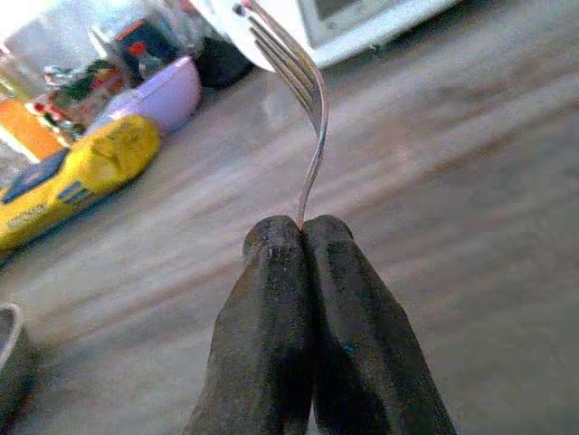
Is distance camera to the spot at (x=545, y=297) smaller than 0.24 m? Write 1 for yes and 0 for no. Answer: 1
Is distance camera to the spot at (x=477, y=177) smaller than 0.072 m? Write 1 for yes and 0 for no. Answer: 0
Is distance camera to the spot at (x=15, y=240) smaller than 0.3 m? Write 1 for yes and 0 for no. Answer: 0
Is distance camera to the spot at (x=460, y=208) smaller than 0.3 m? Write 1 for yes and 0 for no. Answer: 1
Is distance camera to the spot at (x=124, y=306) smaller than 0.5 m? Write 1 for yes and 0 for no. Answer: 1
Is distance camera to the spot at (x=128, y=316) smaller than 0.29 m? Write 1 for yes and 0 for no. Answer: 1
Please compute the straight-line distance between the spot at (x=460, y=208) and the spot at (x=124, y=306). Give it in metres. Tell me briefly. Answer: Roughly 0.197 m in a straight line.
